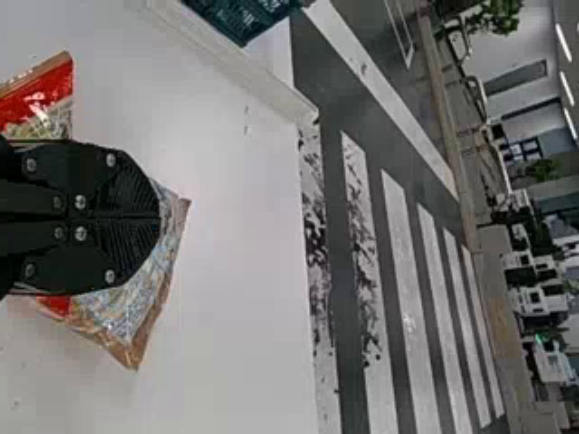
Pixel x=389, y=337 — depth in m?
2.71 meters
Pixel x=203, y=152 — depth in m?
0.49 meters
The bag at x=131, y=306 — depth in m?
0.29 meters
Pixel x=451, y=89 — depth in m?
7.55 meters
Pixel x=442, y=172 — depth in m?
5.71 meters
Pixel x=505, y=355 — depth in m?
5.76 meters
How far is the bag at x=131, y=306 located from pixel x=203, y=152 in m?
0.25 meters
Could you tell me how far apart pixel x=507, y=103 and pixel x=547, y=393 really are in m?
8.30 meters
